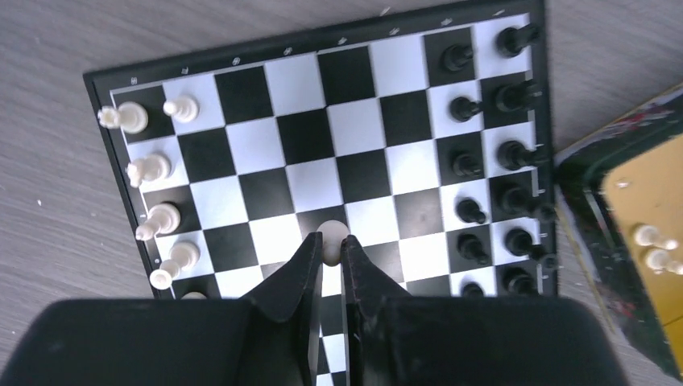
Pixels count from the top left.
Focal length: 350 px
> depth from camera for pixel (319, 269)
0.12 metres
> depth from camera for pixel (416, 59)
0.21 metres
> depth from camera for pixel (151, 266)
0.24 metres
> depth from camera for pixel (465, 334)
0.03 metres
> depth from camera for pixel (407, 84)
0.21 metres
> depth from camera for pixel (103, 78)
0.21 metres
